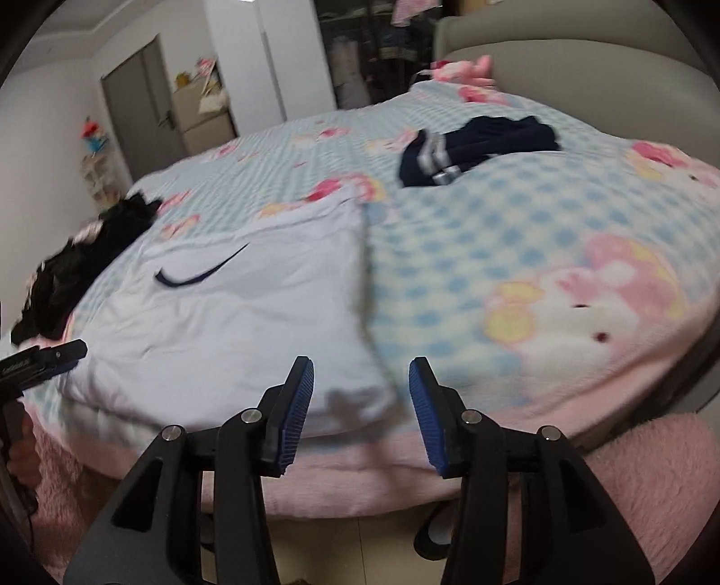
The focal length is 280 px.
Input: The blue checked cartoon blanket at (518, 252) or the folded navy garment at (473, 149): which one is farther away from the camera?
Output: That would be the folded navy garment.
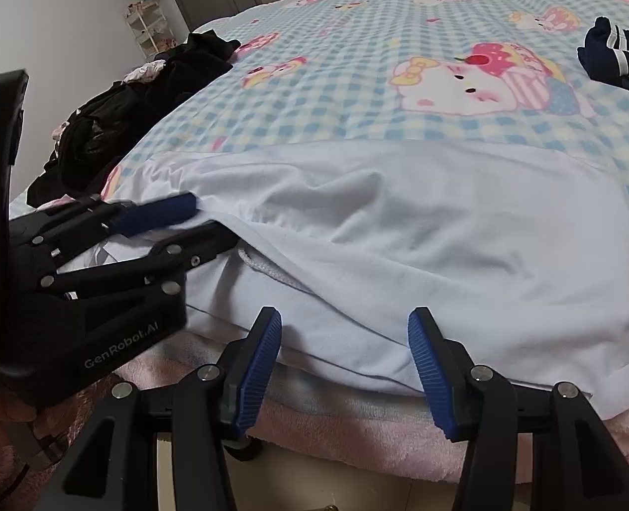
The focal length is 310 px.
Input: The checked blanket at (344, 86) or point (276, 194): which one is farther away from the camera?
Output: That would be the checked blanket at (344, 86).
